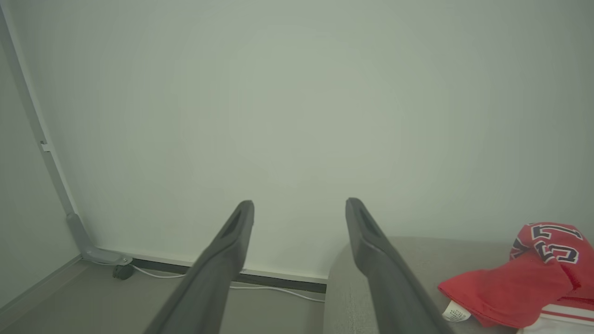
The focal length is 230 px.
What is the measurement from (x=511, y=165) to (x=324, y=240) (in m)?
0.52

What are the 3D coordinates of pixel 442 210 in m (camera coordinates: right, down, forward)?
(0.398, 0.070, 0.616)

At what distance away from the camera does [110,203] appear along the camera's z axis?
81.0 cm

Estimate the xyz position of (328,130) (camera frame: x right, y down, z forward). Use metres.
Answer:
(0.082, -0.139, 0.582)

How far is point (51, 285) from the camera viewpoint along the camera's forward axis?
0.77 m

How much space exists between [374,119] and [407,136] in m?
0.09

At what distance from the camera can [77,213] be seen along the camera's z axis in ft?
2.76

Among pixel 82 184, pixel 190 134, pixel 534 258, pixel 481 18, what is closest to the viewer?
pixel 534 258

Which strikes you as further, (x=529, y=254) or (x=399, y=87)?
(x=399, y=87)

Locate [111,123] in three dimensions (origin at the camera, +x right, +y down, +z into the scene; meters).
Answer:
(-0.562, -0.186, 0.680)

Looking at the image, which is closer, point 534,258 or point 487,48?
point 534,258

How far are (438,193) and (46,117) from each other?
3.997 ft

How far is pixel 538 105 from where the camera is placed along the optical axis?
18.79 inches

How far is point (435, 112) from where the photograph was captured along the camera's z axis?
1.719ft

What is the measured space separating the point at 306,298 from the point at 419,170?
54.8 centimetres

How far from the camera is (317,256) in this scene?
752 millimetres

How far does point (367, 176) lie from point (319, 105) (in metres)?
0.22

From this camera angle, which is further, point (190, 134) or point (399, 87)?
point (190, 134)

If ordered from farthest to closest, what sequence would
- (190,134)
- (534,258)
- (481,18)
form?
(190,134), (481,18), (534,258)

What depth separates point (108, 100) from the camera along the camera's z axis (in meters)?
0.65

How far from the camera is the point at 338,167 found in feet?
2.02

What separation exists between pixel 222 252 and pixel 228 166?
626 millimetres

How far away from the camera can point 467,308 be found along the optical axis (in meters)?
0.28
